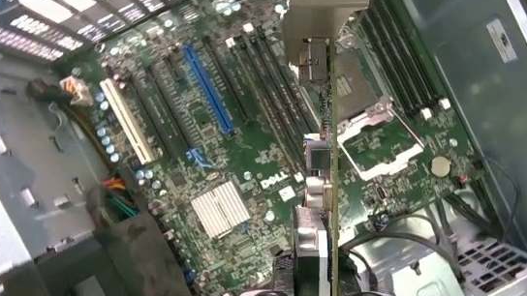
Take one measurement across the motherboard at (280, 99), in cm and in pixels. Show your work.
Real size: about 31.3 cm
Edges: (126, 182), (415, 27)
Size in the image = sqrt((415 - 126)^2 + (182 - 27)^2) = 328 px
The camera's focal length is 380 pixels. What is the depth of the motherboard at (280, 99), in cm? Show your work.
Depth = focal length * real size / size in the image = 380 * 31.3 / 328 = 36.3 cm
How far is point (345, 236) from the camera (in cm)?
37.7
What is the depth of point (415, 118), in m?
0.364
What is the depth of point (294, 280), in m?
0.131
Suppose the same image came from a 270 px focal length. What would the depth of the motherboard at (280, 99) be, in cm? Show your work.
Depth = focal length * real size / size in the image = 270 * 31.3 / 328 = 25.8 cm
